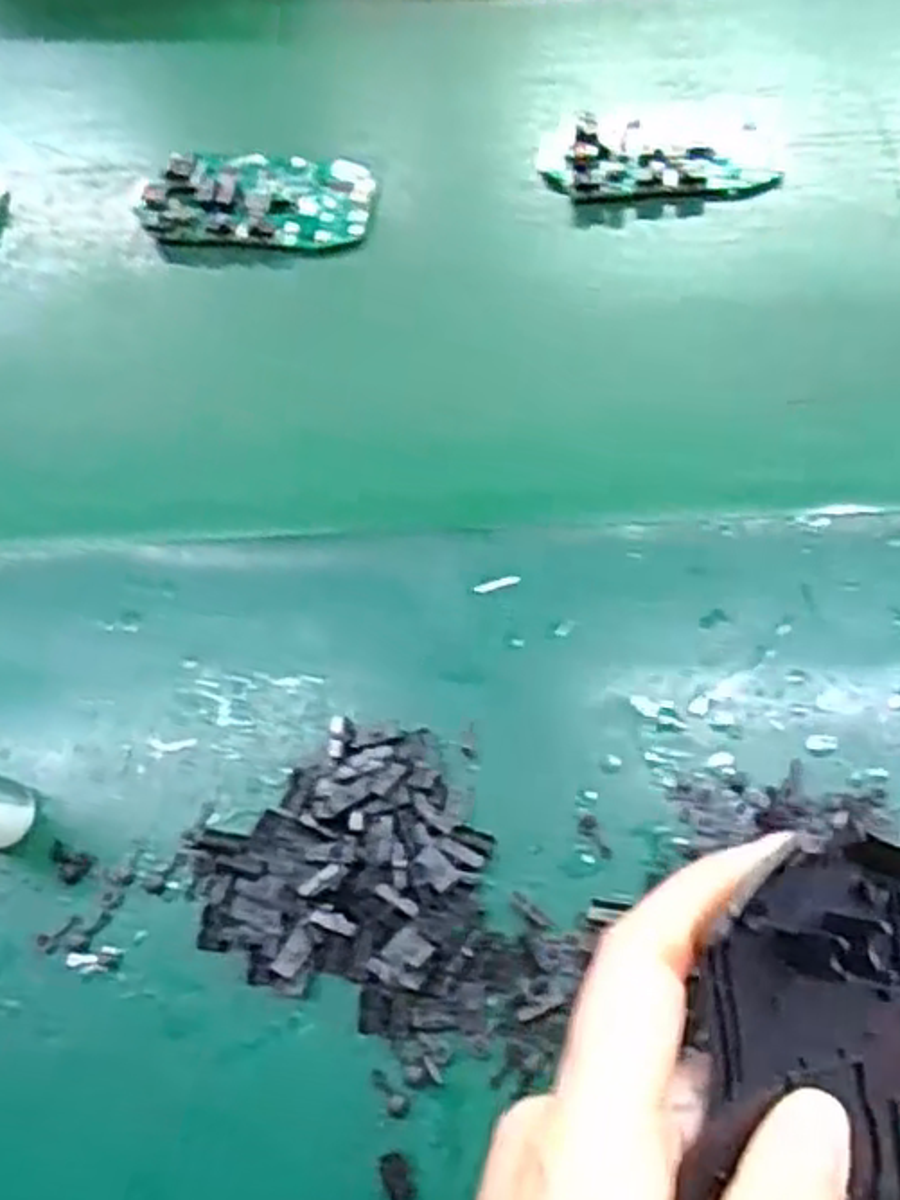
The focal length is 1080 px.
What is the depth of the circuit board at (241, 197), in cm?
44.3
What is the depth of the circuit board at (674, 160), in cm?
44.4
